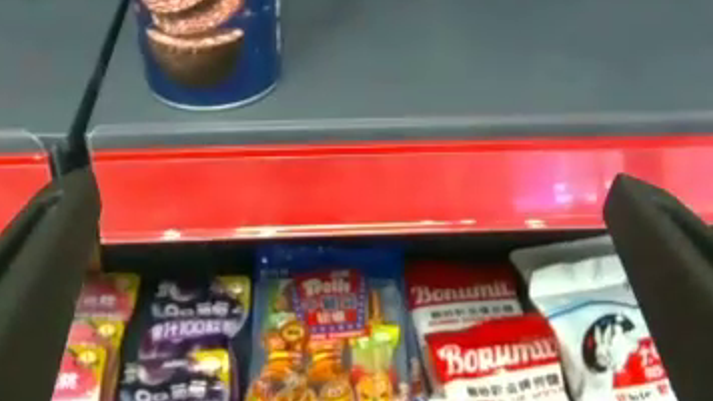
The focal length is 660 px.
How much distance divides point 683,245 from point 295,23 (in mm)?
277

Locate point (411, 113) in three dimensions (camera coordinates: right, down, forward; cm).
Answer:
(2.3, -3.7, 29.0)

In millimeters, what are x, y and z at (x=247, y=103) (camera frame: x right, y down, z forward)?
(-49, -43, 292)

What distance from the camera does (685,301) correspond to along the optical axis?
4.13 inches

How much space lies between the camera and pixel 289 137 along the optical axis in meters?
0.276

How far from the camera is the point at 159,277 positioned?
719 millimetres

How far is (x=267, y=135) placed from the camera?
27.6 cm

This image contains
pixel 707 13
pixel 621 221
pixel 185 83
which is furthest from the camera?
pixel 707 13

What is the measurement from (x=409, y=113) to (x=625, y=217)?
0.173 metres

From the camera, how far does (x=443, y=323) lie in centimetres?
67.8

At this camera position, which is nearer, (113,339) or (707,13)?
(707,13)

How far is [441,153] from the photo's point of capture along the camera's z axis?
279 mm

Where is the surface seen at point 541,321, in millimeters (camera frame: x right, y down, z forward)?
(184, 122, 670)

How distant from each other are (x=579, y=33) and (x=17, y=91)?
282 mm

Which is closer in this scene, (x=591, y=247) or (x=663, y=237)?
(x=663, y=237)

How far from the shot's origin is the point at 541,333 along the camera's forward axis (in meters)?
0.655

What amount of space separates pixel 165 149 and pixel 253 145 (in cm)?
3.7

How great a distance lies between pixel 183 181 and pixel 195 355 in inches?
16.38

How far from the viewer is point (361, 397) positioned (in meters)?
0.608

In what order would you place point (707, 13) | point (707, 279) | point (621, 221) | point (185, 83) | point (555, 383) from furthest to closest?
point (555, 383) > point (707, 13) > point (185, 83) > point (621, 221) > point (707, 279)

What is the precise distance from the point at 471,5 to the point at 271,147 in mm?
165

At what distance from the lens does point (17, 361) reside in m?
0.085

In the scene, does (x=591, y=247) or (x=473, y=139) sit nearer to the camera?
(x=473, y=139)
